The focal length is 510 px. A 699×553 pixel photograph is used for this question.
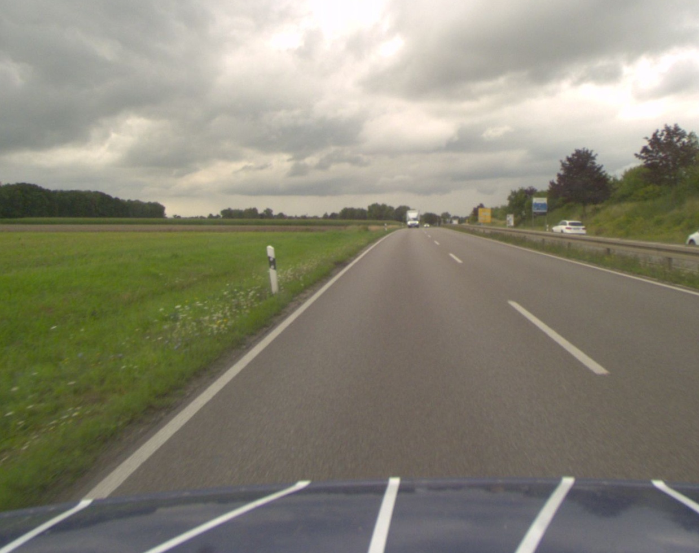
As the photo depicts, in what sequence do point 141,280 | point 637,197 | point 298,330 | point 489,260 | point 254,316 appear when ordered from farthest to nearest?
1. point 637,197
2. point 489,260
3. point 141,280
4. point 254,316
5. point 298,330

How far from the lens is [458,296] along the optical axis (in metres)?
10.4

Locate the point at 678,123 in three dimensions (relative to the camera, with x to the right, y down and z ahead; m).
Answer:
(30.21, -13.87, 43.08)

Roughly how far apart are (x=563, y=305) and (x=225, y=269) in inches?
416

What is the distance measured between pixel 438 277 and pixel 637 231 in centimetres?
3705

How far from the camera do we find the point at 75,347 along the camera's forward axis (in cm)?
791

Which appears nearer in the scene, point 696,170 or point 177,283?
point 177,283

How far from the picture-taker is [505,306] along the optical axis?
30.1 feet

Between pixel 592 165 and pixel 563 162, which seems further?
pixel 563 162

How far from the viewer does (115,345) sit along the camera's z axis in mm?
8092

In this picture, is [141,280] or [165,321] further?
[141,280]

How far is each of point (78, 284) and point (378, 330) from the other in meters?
6.94

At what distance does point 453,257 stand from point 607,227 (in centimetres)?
3774

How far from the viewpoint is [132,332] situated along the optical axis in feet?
29.1

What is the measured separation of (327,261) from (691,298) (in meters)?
11.6

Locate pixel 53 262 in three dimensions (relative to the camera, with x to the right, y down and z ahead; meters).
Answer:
(-8.22, -0.47, 15.36)

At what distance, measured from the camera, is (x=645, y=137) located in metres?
44.6

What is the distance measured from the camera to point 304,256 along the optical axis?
23997 mm

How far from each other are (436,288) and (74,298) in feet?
23.7

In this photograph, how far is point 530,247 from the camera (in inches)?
965

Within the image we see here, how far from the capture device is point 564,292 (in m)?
10.4

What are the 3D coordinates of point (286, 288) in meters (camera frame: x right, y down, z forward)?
(-1.34, 0.23, 11.89)

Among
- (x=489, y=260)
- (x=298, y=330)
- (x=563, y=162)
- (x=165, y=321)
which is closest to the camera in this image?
(x=298, y=330)
